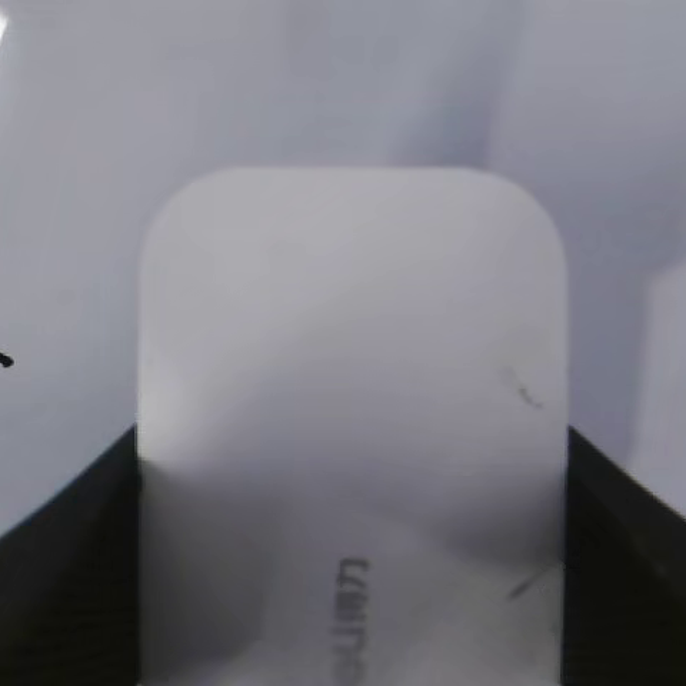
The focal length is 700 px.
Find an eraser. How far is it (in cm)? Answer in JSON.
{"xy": [352, 430], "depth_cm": 9.8}
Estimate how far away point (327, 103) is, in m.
0.163
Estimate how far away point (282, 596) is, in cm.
9.8
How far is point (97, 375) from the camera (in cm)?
18.3
